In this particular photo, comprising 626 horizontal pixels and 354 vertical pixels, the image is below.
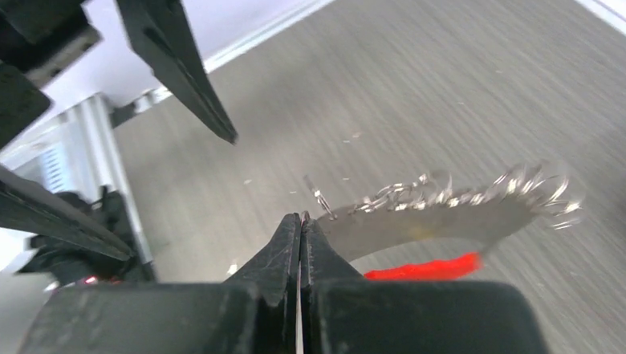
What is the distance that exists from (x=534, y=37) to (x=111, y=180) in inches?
25.91

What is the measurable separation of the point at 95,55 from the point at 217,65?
19.3 centimetres

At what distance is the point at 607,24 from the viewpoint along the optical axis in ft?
1.554

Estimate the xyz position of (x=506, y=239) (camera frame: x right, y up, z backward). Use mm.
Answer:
(221, -72, -398)

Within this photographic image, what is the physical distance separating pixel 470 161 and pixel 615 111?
0.601 feet

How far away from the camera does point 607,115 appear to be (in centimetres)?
42.8

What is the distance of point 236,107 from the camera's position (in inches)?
21.40

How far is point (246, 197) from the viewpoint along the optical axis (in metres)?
0.482

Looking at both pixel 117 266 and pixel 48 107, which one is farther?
pixel 117 266

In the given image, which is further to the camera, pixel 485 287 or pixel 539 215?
pixel 539 215

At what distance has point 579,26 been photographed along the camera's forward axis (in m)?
0.481

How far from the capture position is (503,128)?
44.8 centimetres

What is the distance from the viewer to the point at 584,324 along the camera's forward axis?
0.353m

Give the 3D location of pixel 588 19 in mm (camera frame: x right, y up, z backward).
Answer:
(380, 217, -482)

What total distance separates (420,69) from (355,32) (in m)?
0.125

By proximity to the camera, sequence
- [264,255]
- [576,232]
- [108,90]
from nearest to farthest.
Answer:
[264,255] < [576,232] < [108,90]

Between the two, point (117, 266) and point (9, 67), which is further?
point (117, 266)

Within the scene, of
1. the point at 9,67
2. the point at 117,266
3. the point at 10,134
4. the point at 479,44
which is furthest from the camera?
the point at 479,44

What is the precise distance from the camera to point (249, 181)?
0.491 metres

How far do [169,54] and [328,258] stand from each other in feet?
0.397

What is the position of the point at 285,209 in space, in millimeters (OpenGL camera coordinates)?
(-37, -43, -465)

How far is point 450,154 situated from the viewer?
44.8 centimetres

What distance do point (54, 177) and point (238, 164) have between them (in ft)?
1.058
